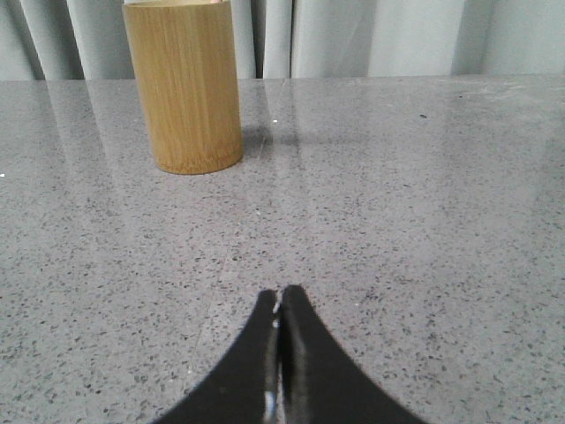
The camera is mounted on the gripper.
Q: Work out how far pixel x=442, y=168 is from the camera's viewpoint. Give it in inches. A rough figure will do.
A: Around 14 inches.
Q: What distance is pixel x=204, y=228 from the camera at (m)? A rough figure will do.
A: Around 0.29 meters.
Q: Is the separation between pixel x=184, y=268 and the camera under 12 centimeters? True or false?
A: False.
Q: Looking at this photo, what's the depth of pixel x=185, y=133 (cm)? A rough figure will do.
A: Around 34 centimeters.
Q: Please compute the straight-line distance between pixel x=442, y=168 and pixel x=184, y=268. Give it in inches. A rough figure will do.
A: Around 9 inches.
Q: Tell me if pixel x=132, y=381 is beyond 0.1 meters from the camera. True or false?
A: True.
